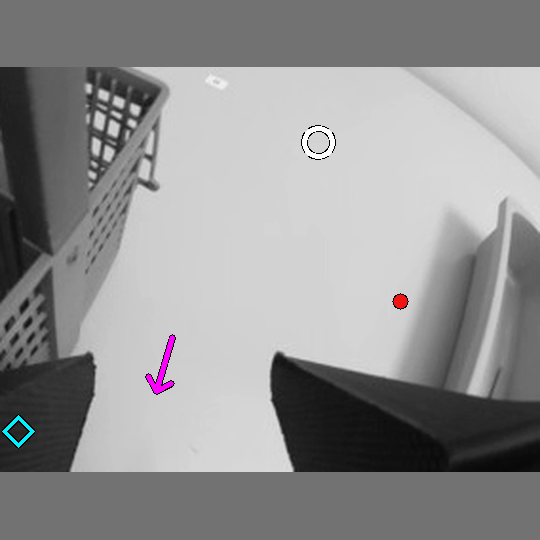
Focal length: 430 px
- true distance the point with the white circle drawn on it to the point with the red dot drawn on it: 15 cm
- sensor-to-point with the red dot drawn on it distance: 31 cm
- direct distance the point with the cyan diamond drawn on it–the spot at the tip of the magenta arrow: 15 cm
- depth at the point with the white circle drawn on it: 36 cm
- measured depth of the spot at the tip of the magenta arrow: 21 cm
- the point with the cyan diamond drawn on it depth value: 6 cm
